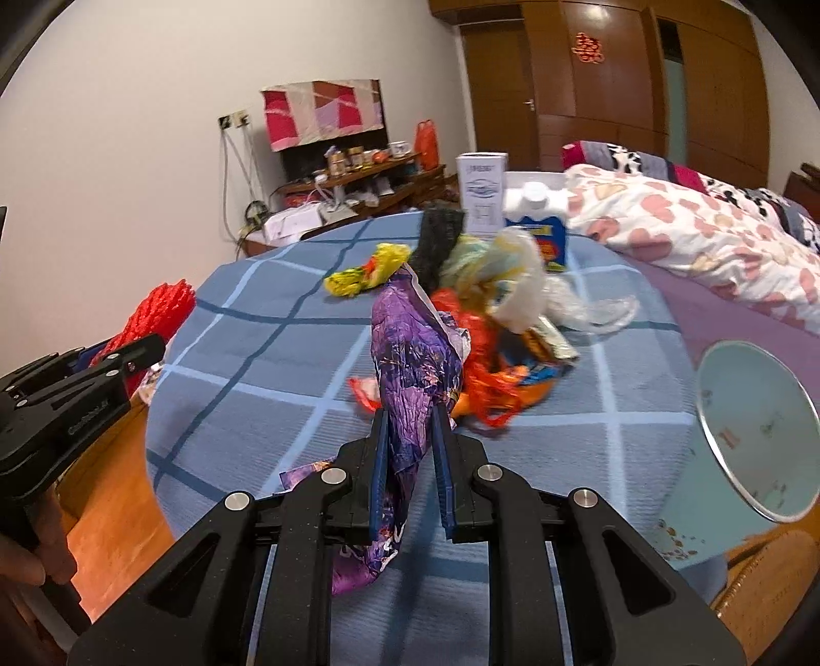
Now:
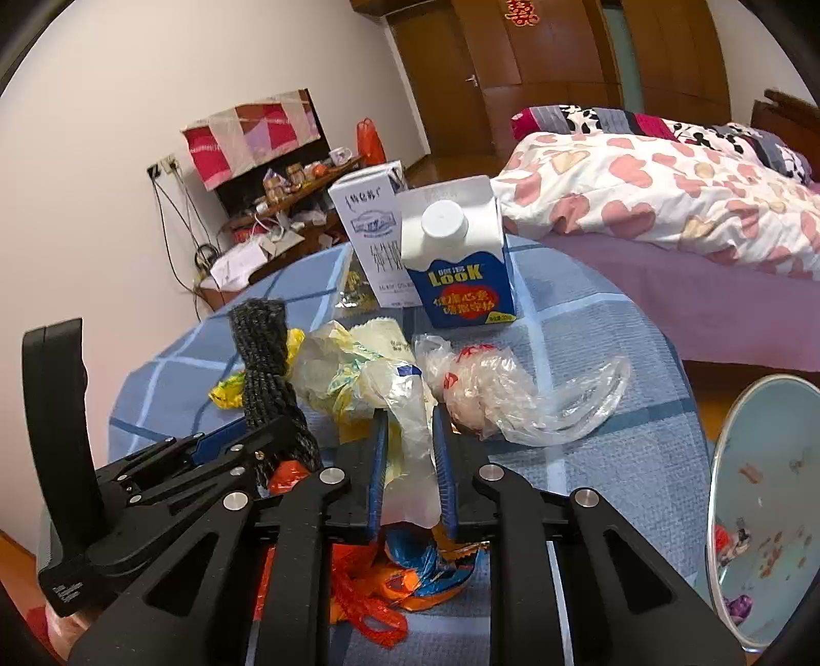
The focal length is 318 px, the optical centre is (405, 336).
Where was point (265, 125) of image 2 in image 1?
[336, 104]
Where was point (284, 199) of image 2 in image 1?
[344, 175]
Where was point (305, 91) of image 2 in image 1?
[377, 82]
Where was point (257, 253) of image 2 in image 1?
[313, 217]
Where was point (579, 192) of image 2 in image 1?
[613, 217]
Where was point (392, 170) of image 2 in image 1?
[503, 156]
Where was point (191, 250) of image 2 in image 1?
[245, 204]
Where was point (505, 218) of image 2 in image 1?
hidden
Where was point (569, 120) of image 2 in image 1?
[614, 158]
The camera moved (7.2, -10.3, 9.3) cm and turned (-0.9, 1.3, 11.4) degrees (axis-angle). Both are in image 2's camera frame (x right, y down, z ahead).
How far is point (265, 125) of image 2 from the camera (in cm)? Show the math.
In image 1: (336, 104)
Lens distortion: too large to triangulate
Depth ≈ 132.2 cm
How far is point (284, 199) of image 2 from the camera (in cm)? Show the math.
In image 1: (344, 175)
Lens distortion: too large to triangulate
Depth ≈ 127.4 cm
